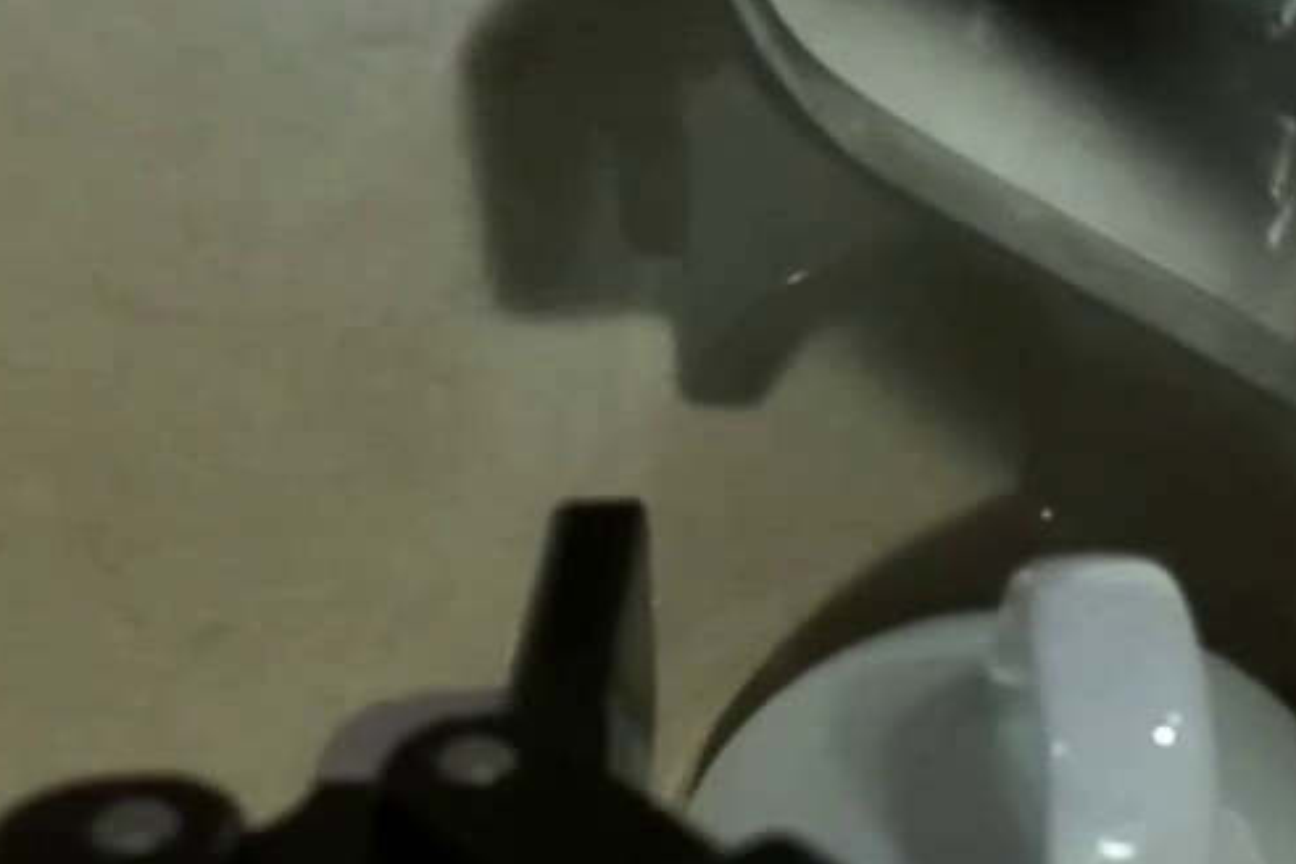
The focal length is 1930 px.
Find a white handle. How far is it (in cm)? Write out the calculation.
Location: (1094, 662)
Edges: (1041, 757), (1214, 736)
Span in the image = √((1214 - 1041)² + (757 - 736)²) = 174 px
Physical span ≈ 1.3 cm
Distance = focal length × physical span / span in the image = 1930 × 1.3 / 174 = 14.4 cm
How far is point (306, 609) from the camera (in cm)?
21.0
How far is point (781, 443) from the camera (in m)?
0.201
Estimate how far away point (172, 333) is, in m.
0.192
